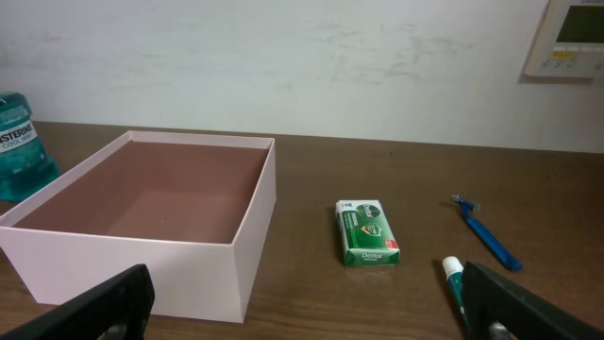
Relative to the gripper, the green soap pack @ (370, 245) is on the right.
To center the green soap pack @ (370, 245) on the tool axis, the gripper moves 7.2 centimetres right and 13.1 centimetres down.
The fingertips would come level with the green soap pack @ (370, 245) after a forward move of 18.3 centimetres.
